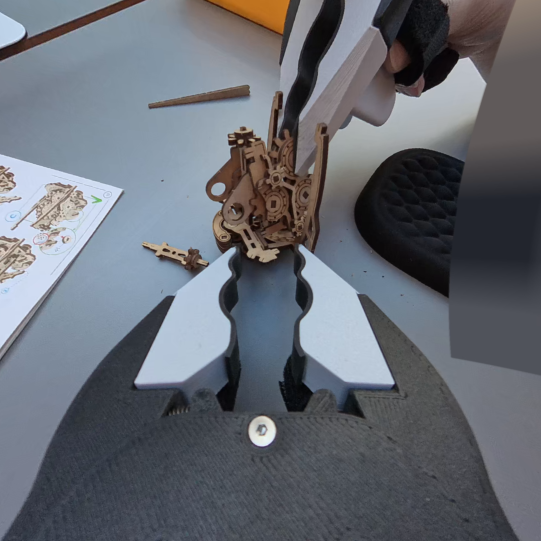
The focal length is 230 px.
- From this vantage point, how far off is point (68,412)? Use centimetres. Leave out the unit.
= 5.8
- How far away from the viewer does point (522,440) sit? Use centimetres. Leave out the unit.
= 14.1
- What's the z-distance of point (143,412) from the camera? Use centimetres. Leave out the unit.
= 5.7
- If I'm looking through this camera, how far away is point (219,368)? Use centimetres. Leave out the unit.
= 7.0
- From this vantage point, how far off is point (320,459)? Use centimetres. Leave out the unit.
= 4.6
